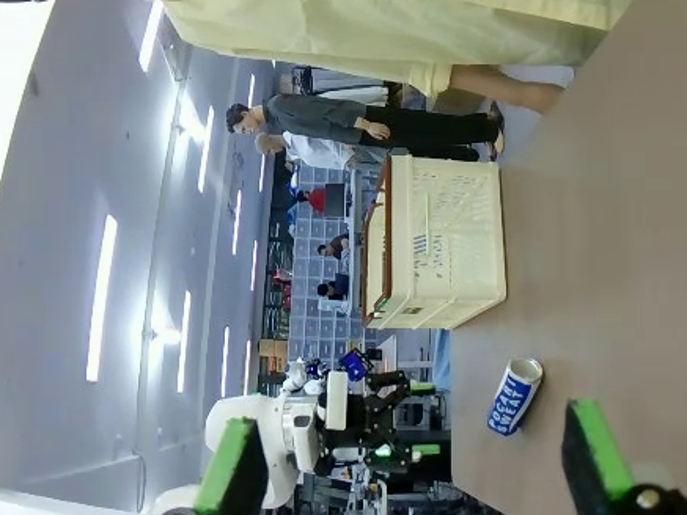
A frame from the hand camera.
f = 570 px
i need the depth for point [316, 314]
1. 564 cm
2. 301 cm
1.

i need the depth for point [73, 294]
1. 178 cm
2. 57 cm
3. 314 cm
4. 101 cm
3.

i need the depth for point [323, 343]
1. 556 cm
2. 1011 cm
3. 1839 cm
1.

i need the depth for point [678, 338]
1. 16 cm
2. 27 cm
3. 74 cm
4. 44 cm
4.

